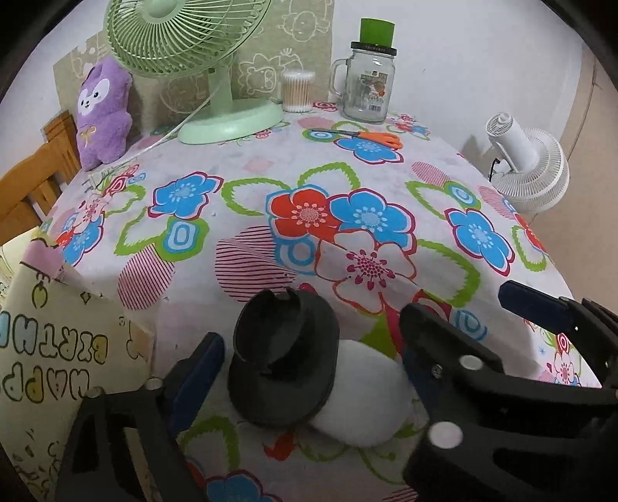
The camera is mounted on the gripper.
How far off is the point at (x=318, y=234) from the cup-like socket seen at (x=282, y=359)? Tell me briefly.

10.2 centimeters or so.

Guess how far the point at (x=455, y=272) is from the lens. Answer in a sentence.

It's 15.5 centimeters away.

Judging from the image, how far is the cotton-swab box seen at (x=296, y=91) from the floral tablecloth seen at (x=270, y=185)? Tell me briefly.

Estimated: 25.1 centimeters.

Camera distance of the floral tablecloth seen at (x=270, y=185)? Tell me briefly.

20.4 centimeters.

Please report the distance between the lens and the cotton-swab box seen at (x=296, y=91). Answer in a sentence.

It's roughly 31.7 centimeters from the lens.

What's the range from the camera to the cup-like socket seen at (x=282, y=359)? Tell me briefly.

9.0 centimeters.

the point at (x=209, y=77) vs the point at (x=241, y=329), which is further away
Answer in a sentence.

The point at (x=209, y=77) is farther.

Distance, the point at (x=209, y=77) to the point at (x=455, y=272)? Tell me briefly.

Close to 38.7 centimeters.

